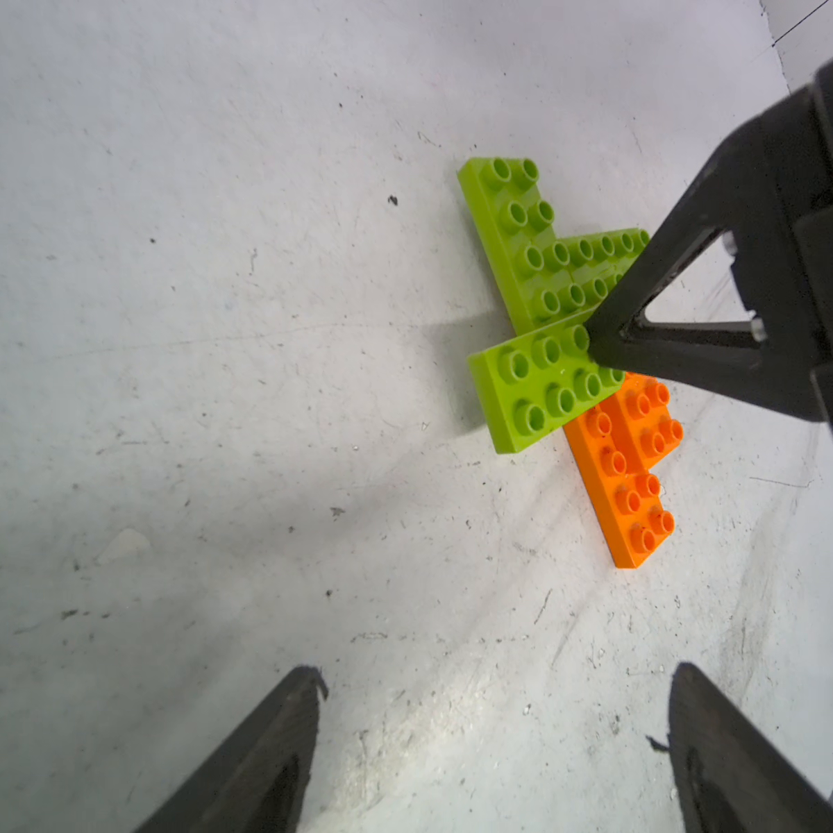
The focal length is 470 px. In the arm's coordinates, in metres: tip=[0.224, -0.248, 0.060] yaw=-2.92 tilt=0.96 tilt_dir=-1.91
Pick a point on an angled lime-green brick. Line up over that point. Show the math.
Angled lime-green brick: pixel (538, 377)
Going straight down, the gripper lands at: (375, 653)
Error right in the image ≈ 0.040 m
Error up in the image ≈ 0.077 m
Image right, in the arm's axes = (cos(yaw), sin(yaw)) = (cos(-2.92), sin(-2.92)) = (-0.976, -0.220)
Image up, in the arm's axes = (-sin(yaw), cos(yaw)) = (0.220, -0.976)
Move = error right × image right + error up × image up = 0.040 × (-0.976, -0.220) + 0.077 × (0.220, -0.976) = (-0.022, -0.084) m
New position = tip + move = (0.224, -0.248) + (-0.022, -0.084) = (0.202, -0.332) m
Distance to move = √((-0.022)² + (-0.084)²) = 0.087 m
Already lined up (within 0.02 m)? 0.087 ≥ 0.02, so no
